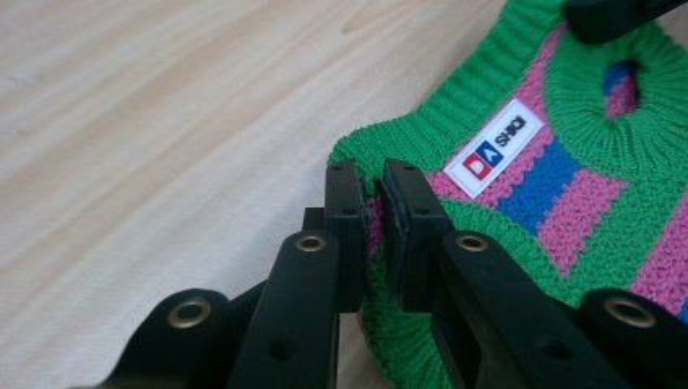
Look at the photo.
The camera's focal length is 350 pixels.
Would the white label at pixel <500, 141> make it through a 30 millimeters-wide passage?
Yes.

